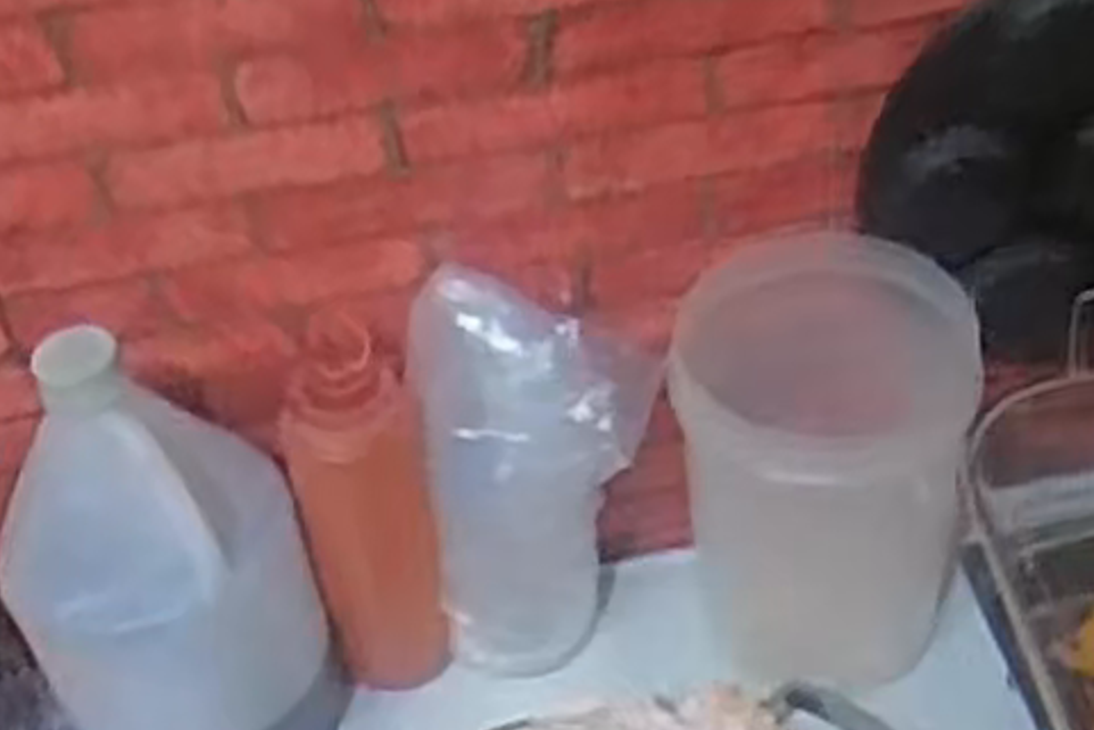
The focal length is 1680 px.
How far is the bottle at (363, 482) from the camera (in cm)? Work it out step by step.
Opposite edges: (332, 318), (392, 690)
Actual size ≈ 20.7 cm
Size in the image = √((392 - 332)² + (690 - 318)²) = 377 px
Depth = focal length × actual size / size in the image = 1680 × 20.7 / 377 = 92.2 cm
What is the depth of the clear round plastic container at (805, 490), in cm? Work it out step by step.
Opposite edges: (834, 229), (834, 692)
Actual size ≈ 25.7 cm
Size in the image = 692 - 229 = 463 px
Depth = focal length × actual size / size in the image = 1680 × 25.7 / 463 = 93.3 cm
